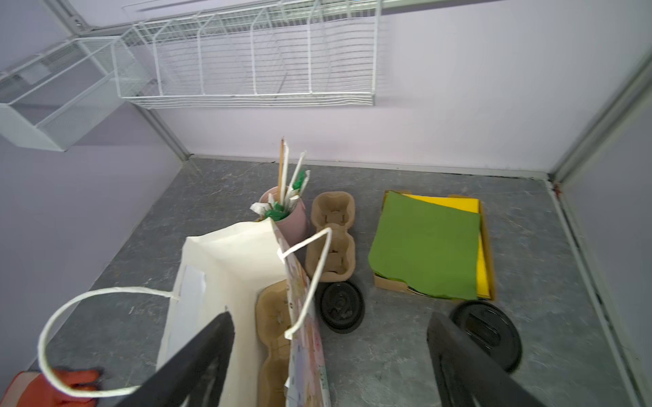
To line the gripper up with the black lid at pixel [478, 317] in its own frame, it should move 21.1 centimetres right and 19.9 centimetres down.
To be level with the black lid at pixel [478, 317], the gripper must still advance 15.1 centimetres.
